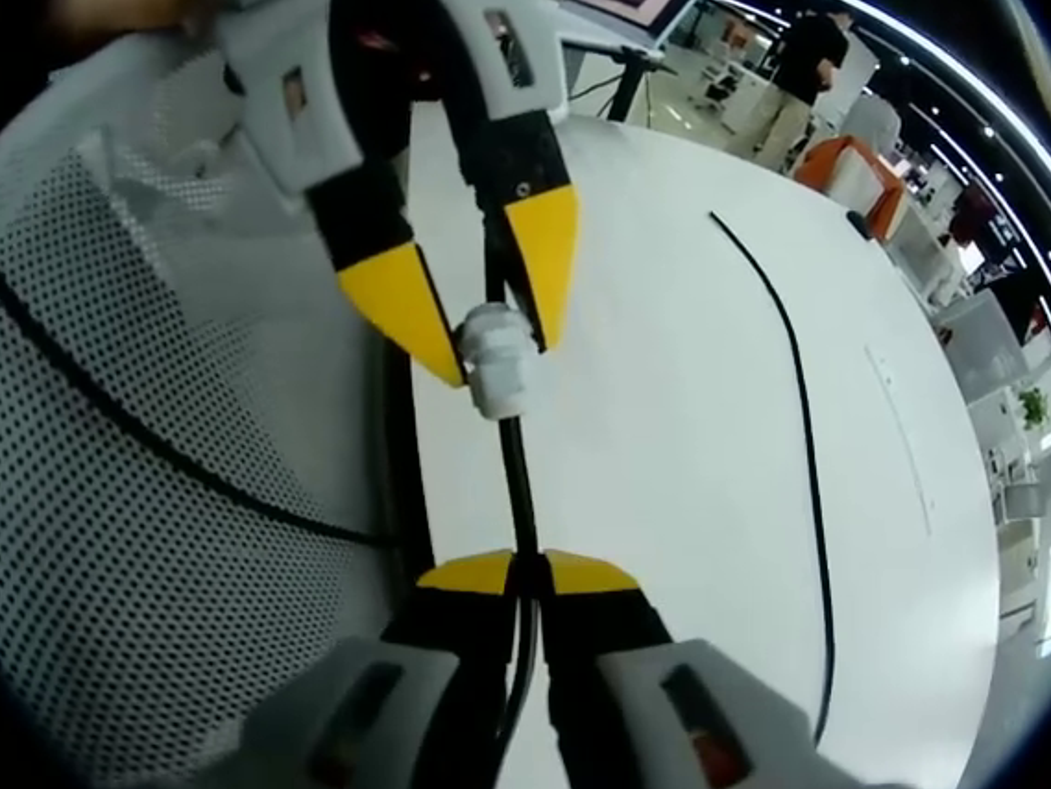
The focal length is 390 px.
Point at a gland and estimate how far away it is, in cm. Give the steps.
Pixel: (494, 363)
Opposite edges: (489, 304), (512, 416)
Size in pixels = √((512 - 489)² + (416 - 304)²) = 114 px
True size ≈ 3.3 cm
Depth = focal length · true size / size in pixels = 390 · 3.3 / 114 = 11.3 cm
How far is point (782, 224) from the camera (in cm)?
49.9
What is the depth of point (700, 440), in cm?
25.7
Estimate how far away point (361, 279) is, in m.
0.086
